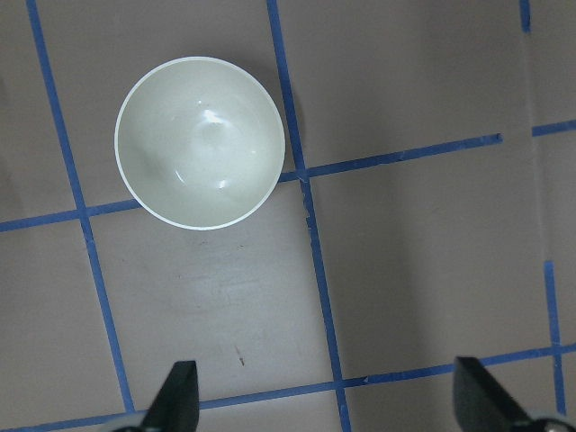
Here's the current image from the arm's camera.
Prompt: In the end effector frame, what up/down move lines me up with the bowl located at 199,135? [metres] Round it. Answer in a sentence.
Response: Nudge it 0.11 m up.

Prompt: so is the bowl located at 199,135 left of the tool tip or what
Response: yes

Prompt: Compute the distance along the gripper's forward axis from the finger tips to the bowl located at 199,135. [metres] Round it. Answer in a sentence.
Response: The bowl located at 199,135 is 0.29 m ahead.

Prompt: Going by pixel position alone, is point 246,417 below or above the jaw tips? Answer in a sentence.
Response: In the frame, point 246,417 is below the jaw tips.

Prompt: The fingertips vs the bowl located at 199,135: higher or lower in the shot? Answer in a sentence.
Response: The fingertips are lower in the shot.

